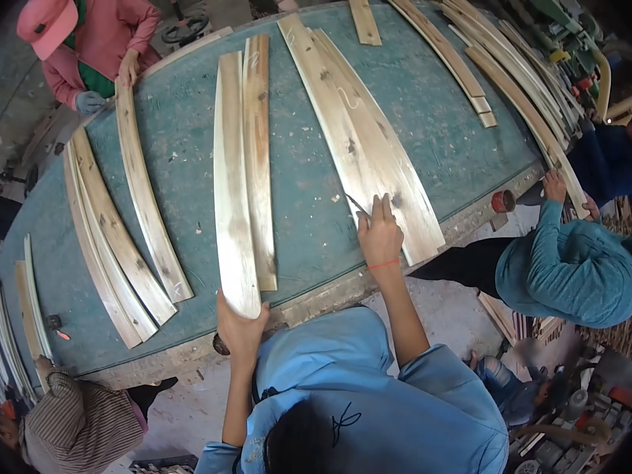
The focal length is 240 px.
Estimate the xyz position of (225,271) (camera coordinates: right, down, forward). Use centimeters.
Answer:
(-17.1, 6.5, 43.9)

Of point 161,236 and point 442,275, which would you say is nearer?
point 161,236

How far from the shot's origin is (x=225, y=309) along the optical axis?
40.0 cm

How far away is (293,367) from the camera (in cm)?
38.1

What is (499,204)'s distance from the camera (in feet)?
1.812

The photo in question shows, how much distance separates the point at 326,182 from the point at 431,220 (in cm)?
25.5

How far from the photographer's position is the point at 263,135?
522 mm

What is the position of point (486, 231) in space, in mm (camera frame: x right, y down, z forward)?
(1241, -40, 1456)

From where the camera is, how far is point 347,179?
517 mm

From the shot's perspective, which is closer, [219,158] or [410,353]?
[410,353]

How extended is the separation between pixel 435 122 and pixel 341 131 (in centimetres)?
30.6

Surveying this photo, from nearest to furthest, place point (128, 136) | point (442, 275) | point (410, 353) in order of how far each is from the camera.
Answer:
point (410, 353)
point (128, 136)
point (442, 275)

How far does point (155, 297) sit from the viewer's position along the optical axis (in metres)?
0.499

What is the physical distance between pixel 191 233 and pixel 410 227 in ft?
1.642

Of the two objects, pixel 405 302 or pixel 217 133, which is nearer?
pixel 405 302

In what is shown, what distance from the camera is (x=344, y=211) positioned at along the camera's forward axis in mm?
547

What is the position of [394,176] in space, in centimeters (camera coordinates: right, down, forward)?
(16.9, -13.1, 49.8)

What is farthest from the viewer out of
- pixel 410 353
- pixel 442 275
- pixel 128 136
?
pixel 442 275

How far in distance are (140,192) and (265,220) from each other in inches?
13.22

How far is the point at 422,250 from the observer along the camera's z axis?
0.483m

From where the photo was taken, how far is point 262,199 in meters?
0.512

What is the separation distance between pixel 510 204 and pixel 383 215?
0.482 m

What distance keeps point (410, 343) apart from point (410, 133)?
1.658 feet
